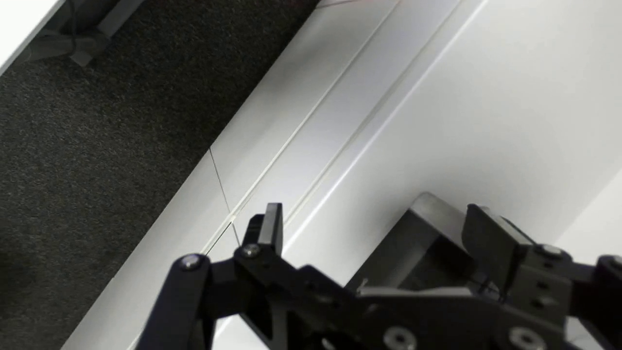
### Camera-to-point at (331, 310) range?
Approx. 85 mm.

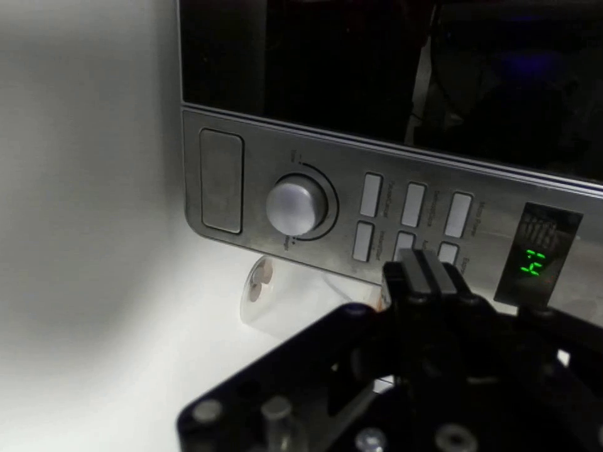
### Camera-to-lit green display at pixel (532, 261) range?
Approx. 205 mm.

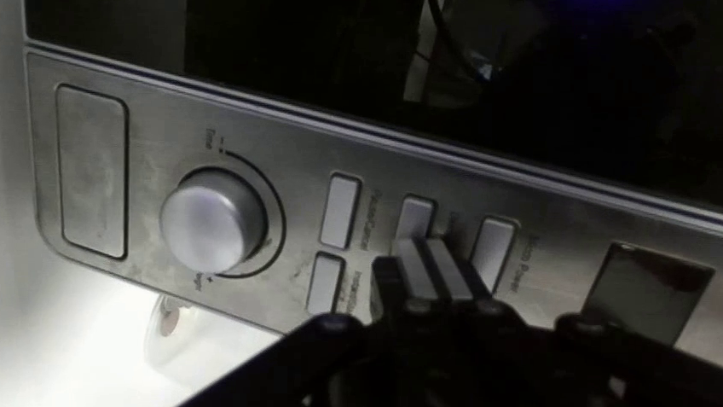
### Camera-to-dark display at pixel (651, 289) range?
Approx. 164 mm.

